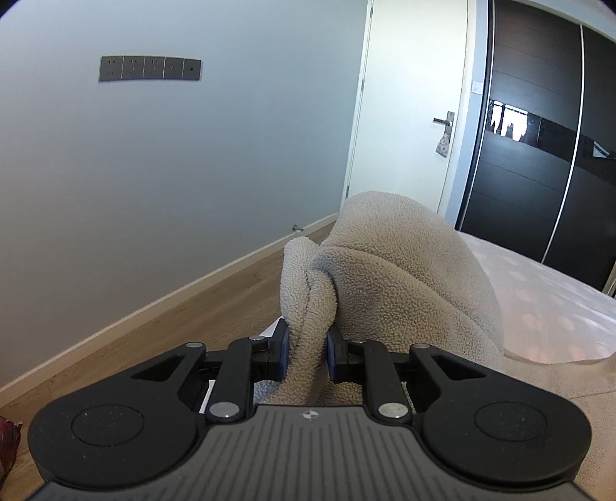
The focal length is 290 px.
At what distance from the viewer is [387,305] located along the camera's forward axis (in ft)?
0.437

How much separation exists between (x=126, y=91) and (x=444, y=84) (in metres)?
1.940

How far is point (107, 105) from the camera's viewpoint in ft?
2.157

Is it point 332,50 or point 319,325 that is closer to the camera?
point 319,325

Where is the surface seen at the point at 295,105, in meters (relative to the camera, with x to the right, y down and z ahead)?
(-0.097, -0.858, 1.442)

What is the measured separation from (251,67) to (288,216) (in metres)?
0.935

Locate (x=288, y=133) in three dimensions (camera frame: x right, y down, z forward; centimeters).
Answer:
(-13.5, -69.5, 148.8)

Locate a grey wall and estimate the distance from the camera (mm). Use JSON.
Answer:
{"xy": [192, 155], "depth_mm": 1043}

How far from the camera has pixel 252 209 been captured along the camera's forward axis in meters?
1.485

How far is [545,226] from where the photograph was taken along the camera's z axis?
161.0 centimetres

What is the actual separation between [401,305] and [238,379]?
86 mm

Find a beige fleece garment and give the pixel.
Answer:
(393, 270)

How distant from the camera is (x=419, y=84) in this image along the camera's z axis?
5.611 feet

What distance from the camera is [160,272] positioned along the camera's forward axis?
1104 millimetres

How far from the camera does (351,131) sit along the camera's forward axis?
82.36 inches

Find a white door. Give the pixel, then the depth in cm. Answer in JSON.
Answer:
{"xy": [408, 115], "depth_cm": 185.3}

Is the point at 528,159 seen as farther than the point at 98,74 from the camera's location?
Yes

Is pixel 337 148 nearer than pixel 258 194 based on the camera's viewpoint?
No

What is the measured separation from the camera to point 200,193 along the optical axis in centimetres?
115.7

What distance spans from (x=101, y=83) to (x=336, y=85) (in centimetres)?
150.7
